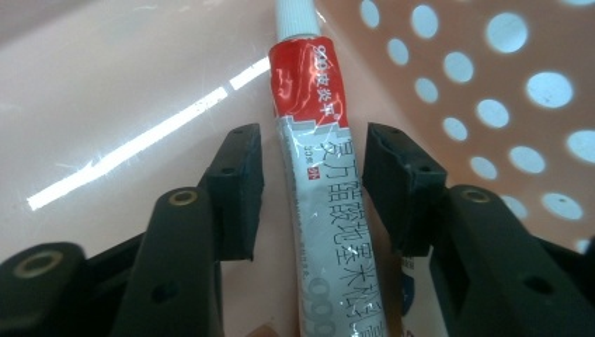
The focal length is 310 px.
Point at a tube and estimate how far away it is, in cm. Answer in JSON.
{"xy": [341, 312], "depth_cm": 9.5}
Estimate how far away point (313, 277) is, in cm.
9.5
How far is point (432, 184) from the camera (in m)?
0.071
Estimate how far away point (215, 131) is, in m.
0.109
